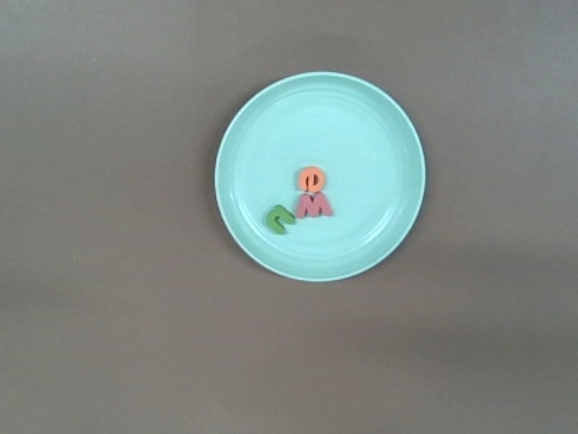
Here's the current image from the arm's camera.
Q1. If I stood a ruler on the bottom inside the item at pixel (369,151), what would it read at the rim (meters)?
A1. 0.02

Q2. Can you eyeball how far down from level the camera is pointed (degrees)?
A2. 78

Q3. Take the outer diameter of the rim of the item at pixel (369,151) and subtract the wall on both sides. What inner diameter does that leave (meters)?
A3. 0.19

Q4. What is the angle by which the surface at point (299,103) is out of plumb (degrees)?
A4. 77

